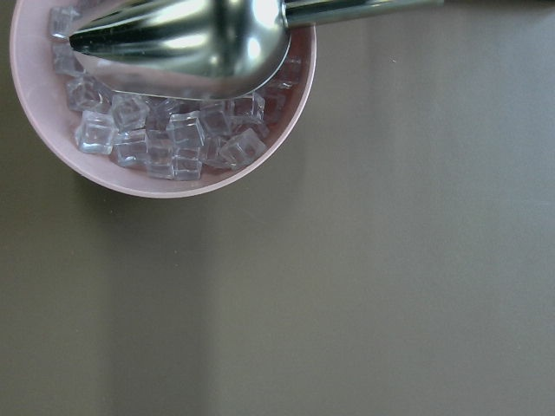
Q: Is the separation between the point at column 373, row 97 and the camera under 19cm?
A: No.
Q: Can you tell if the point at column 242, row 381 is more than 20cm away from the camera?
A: Yes.
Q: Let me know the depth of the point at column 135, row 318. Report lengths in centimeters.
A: 35.3cm.
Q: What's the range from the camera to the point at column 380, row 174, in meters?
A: 0.360m.
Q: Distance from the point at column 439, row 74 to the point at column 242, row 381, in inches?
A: 12.9in.
